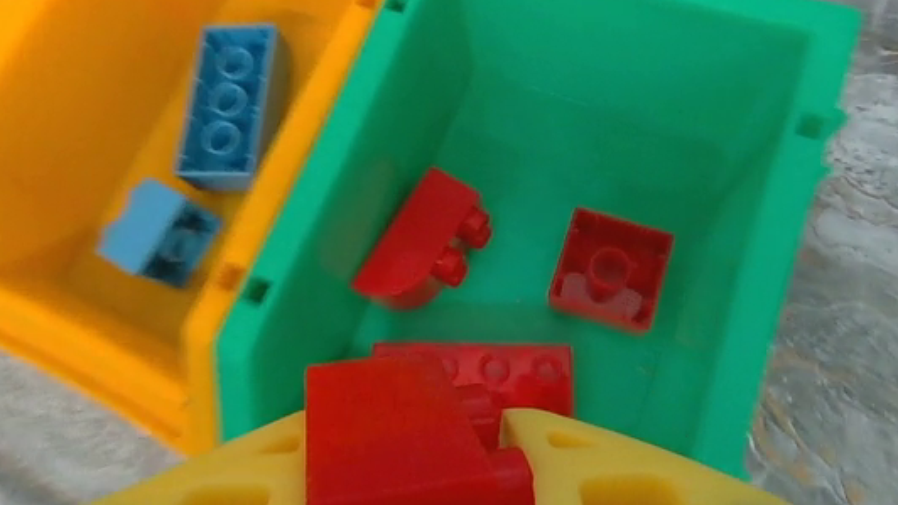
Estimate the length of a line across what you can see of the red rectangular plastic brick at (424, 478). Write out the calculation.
Actual size ≈ 2.3 cm
Endpoints: (308, 478), (530, 478)
Size in the image = 530 - 308 = 222 px
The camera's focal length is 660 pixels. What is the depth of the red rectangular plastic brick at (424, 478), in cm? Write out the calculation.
Depth = focal length * actual size / size in the image = 660 * 2.3 / 222 = 6.8 cm
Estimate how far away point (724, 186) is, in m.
0.21
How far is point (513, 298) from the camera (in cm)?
22.9
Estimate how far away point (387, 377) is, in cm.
8.6
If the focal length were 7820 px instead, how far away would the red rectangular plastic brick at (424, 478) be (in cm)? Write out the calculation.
Depth = focal length * actual size / size in the image = 7820 * 2.3 / 222 = 81.0 cm
